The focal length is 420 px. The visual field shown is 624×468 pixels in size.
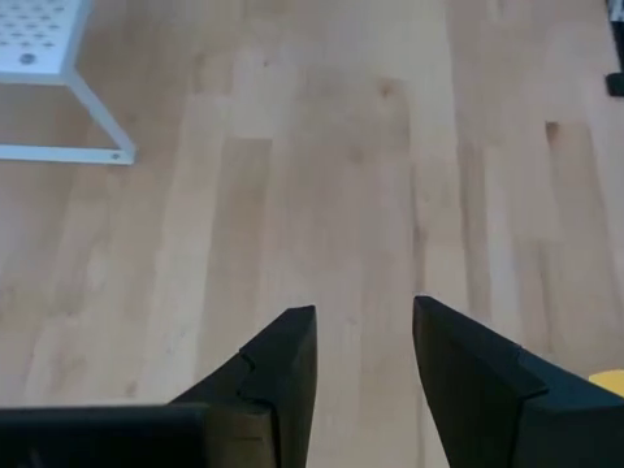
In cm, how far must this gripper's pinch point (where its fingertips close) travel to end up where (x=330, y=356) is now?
26.1

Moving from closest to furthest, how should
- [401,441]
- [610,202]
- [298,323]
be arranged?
[298,323] → [401,441] → [610,202]

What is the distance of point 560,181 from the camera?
0.408 m

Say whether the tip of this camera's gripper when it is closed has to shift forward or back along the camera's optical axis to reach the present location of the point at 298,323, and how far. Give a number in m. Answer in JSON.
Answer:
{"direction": "back", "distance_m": 0.019}

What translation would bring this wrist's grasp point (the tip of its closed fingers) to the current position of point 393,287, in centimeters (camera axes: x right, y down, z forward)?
(6.0, 2.8, 26.6)

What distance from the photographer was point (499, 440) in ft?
0.206

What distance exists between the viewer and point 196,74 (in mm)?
453

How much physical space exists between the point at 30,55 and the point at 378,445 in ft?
1.264

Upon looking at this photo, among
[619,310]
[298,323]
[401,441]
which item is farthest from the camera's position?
[619,310]

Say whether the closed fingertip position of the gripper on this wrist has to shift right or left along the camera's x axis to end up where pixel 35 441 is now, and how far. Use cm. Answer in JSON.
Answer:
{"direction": "left", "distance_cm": 3.7}

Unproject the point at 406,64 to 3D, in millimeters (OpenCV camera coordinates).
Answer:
(102, -184, 455)

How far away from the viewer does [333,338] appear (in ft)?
1.185

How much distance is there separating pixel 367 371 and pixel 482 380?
0.300 m

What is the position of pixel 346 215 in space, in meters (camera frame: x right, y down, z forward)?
(0.033, -0.018, 0.398)

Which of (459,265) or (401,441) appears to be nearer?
(401,441)

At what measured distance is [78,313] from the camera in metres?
0.371

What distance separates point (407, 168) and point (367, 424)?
0.237 metres

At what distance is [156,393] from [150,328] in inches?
2.14

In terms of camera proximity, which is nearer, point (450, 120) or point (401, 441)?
point (401, 441)

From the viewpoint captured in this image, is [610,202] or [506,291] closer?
[506,291]

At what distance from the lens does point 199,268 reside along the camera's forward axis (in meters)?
0.383

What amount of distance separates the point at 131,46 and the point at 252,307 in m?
0.323

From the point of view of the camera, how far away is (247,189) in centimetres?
40.8

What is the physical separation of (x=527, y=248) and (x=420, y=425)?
18.7 cm

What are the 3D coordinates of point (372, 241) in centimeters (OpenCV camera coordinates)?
(5.6, 0.7, 39.0)

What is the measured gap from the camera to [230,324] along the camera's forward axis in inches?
14.43

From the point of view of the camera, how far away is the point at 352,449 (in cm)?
33.3
